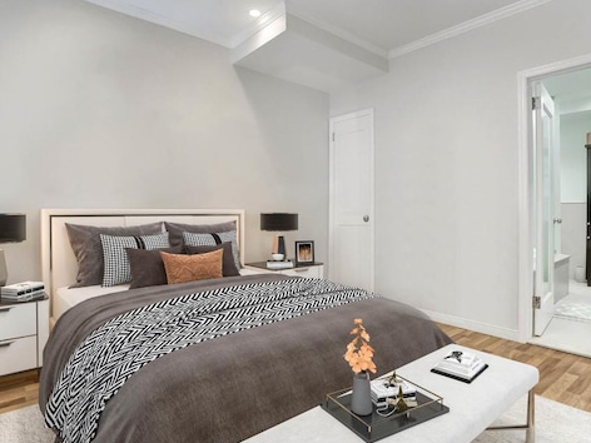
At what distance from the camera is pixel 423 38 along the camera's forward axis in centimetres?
384

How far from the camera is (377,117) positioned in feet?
14.4

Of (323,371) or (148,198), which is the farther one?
(148,198)

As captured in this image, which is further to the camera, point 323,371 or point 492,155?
point 492,155

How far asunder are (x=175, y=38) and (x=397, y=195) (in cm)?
272

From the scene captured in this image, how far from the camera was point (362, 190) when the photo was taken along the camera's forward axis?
4601 mm

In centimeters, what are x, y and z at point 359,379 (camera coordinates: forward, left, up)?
(134, -23, -55)

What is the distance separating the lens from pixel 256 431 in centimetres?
141

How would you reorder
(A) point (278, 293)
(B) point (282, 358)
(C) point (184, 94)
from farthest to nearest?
(C) point (184, 94) → (A) point (278, 293) → (B) point (282, 358)

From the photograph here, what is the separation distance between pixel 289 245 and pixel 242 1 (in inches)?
100

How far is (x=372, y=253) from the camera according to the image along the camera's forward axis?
14.7ft

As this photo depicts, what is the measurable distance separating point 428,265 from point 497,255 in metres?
0.73

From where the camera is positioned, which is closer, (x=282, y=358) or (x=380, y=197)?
(x=282, y=358)

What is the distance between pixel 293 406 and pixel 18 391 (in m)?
2.11

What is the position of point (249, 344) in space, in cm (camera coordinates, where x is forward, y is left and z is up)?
(161, 18, -50)

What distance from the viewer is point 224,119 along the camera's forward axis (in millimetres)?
4075

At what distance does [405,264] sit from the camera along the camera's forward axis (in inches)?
163

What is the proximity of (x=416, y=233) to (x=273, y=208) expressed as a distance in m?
1.62

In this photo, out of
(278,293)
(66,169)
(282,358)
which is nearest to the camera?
(282,358)

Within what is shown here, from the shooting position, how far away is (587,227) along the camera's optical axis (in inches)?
223

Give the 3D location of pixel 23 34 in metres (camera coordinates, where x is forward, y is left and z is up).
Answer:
(3.02, 2.01, 1.39)

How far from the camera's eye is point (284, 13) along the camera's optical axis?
131 inches

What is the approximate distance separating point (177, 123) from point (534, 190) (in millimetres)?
3288
